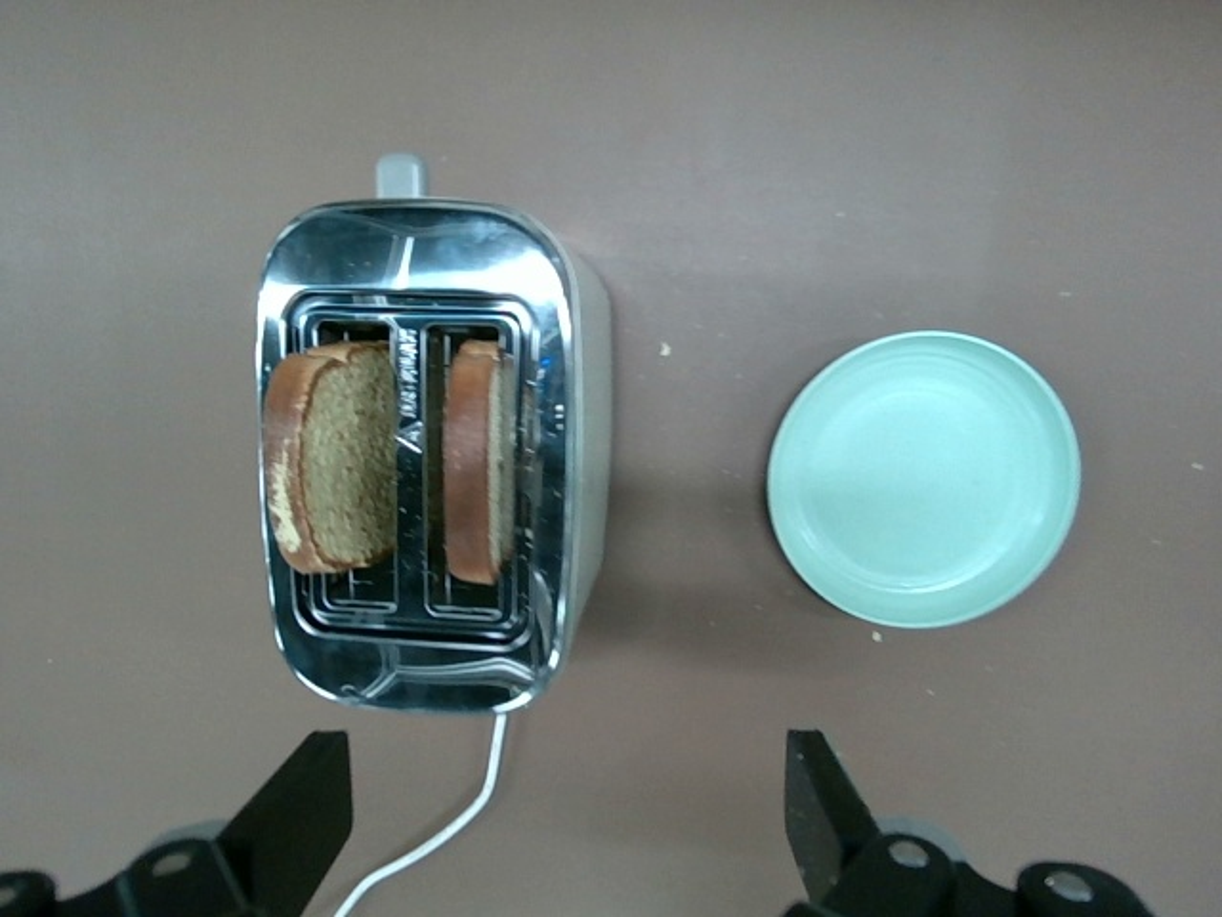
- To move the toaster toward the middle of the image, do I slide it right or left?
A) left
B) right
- B
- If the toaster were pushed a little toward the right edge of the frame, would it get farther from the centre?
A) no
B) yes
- A
